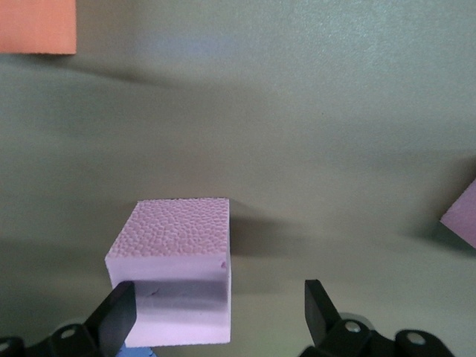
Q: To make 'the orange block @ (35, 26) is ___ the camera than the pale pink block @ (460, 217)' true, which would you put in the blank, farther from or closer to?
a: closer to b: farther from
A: a
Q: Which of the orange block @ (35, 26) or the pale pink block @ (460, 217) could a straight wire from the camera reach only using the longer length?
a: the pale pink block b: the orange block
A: a
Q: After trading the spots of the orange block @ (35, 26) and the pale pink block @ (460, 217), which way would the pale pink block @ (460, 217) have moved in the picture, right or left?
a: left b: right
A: a
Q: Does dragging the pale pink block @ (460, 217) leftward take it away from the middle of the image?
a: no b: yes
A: a
